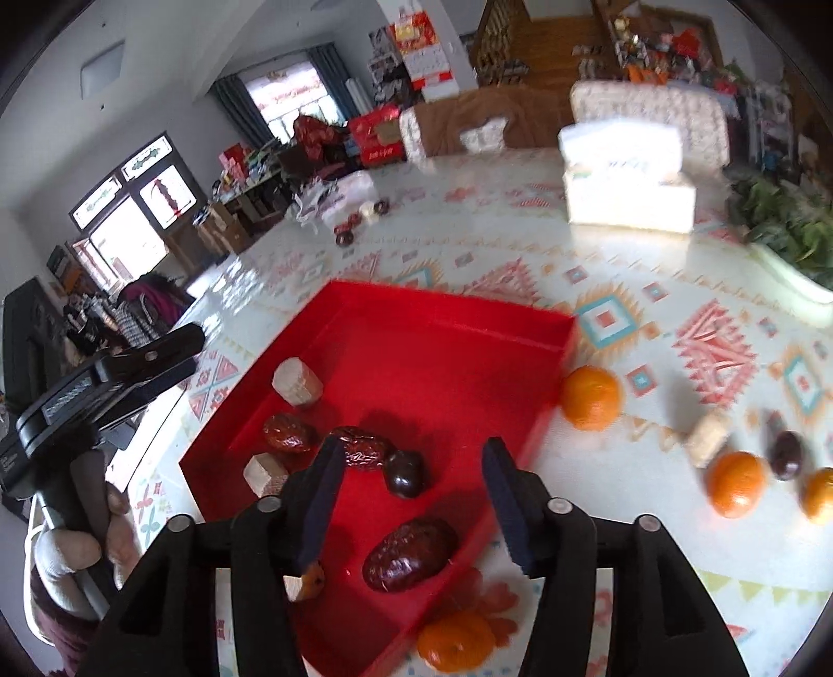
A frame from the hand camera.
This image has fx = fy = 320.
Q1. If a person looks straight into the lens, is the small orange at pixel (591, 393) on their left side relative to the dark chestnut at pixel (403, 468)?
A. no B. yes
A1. B

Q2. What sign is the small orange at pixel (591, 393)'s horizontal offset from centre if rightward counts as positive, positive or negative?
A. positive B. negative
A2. A

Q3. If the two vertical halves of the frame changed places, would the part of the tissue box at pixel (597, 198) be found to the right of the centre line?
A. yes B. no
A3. B

